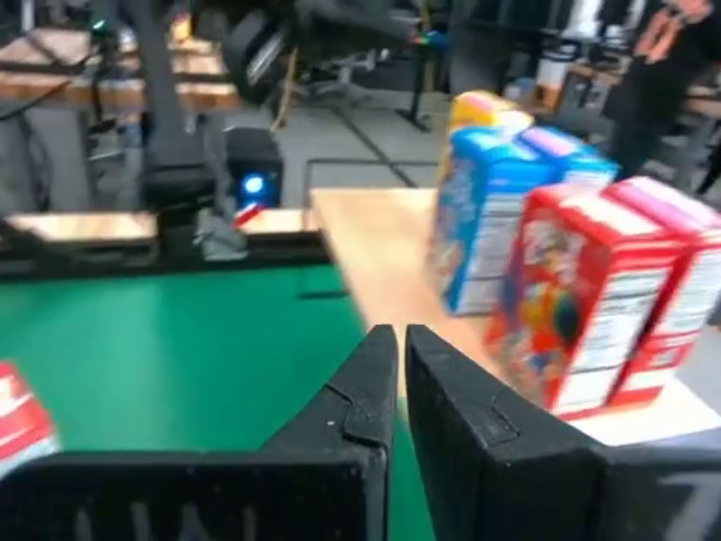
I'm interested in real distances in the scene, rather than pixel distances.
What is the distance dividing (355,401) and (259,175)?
2.198 m

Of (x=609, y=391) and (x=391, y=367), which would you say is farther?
(x=609, y=391)

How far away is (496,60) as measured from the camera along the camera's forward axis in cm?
490.0

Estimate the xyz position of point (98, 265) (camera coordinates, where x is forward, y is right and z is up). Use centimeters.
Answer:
(60.2, -32.3, 0.7)

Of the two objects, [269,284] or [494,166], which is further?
[269,284]

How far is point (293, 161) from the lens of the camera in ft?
10.683

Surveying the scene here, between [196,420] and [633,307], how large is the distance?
363mm

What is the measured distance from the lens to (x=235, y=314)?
1.889 feet

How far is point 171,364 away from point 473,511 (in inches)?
18.96

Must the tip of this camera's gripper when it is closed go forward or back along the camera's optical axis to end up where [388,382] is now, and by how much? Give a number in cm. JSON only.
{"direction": "back", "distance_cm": 3.1}

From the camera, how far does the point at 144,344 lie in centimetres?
51.5

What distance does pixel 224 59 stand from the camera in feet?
1.015

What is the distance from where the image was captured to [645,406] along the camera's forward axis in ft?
0.999

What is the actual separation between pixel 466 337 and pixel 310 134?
367.8 cm

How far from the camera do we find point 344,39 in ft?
1.153

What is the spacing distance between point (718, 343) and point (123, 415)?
7.715 feet

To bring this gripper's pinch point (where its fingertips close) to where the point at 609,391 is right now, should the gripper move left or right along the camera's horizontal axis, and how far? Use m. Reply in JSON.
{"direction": "right", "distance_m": 0.136}

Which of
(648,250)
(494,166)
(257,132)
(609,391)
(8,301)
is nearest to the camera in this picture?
(648,250)

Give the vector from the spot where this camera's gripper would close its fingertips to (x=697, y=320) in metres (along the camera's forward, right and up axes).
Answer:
(0.164, 0.180, -0.010)

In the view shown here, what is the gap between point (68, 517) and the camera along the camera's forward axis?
3.6cm

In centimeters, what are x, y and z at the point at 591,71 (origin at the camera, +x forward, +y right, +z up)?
(350.2, 166.5, 143.7)

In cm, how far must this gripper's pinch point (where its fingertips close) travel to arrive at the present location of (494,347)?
23.3

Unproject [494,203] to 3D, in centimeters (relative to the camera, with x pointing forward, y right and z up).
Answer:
(32.7, 9.0, 4.5)

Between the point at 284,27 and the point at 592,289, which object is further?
the point at 284,27

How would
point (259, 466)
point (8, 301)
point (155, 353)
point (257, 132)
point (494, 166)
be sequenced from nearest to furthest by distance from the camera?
point (259, 466) < point (494, 166) < point (155, 353) < point (8, 301) < point (257, 132)

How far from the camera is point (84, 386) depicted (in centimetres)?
45.6

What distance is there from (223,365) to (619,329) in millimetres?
377
